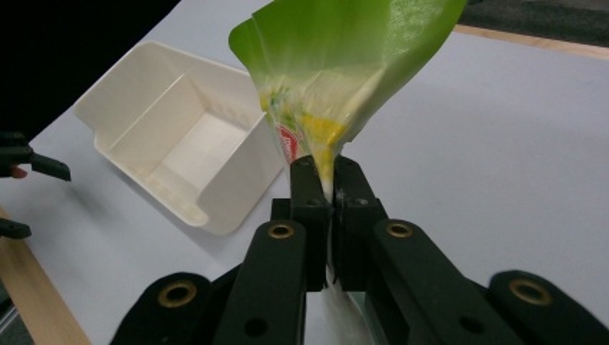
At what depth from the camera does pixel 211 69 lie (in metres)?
0.34

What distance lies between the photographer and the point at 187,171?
1.237ft

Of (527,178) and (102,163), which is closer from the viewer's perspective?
(527,178)

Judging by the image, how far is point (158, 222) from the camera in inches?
14.13

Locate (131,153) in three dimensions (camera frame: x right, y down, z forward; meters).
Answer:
(-0.201, -0.022, 0.362)

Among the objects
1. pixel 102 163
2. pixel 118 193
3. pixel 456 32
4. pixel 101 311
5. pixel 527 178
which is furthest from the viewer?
pixel 102 163

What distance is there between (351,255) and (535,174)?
0.26 meters

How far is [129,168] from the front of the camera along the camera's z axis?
1.182 feet

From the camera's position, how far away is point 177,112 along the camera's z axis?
0.38 meters

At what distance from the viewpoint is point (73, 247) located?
0.38m

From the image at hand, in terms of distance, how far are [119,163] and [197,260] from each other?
147 millimetres

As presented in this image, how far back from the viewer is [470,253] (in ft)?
0.81

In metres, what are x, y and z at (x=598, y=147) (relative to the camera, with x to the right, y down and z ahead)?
(0.245, -0.021, 0.259)

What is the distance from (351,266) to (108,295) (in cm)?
34.7

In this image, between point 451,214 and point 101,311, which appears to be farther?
point 101,311

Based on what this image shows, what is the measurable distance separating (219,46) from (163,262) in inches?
13.88

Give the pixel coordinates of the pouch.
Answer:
(338, 65)

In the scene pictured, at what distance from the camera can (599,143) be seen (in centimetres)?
26.0
